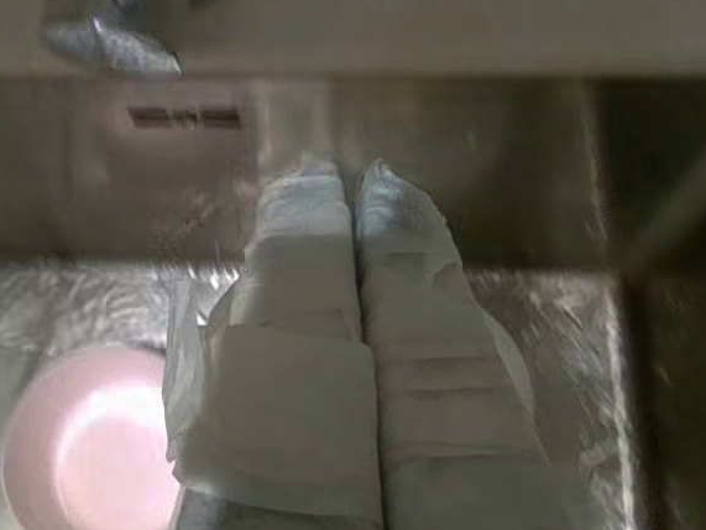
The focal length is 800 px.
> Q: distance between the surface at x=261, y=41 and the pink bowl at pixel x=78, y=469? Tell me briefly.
Straight line: 28.1 centimeters.
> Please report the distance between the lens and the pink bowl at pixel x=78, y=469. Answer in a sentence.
That's 45.9 centimeters.
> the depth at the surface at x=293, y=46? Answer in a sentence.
I'd say 32.6 centimeters.
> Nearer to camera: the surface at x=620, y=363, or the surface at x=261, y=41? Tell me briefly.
Should be the surface at x=261, y=41.
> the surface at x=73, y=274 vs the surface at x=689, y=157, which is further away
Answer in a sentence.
The surface at x=73, y=274, it's more distant.
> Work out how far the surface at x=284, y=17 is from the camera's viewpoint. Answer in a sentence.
The surface at x=284, y=17 sits about 32.9 centimeters away.
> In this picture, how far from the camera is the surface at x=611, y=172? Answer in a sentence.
It's about 39.6 centimeters away.
